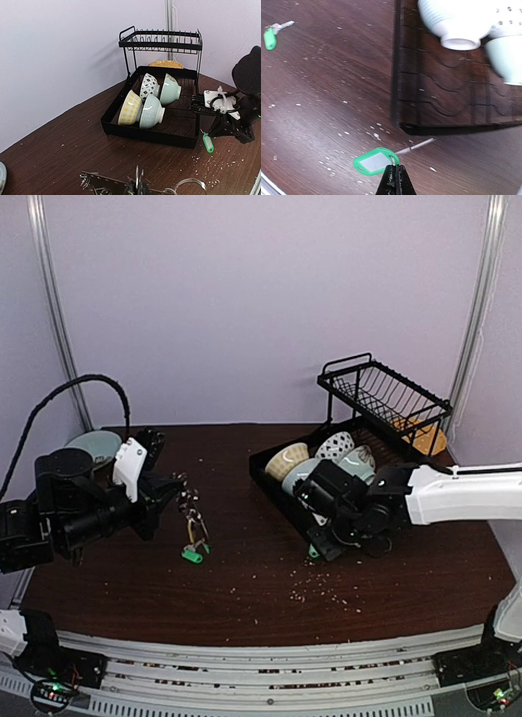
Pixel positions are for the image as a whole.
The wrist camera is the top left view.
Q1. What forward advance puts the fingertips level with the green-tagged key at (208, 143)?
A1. It's 19.8 cm.

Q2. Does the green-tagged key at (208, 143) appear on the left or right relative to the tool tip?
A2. The green-tagged key at (208, 143)? right.

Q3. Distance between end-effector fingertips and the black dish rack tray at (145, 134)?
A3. 31.3 cm in a straight line.

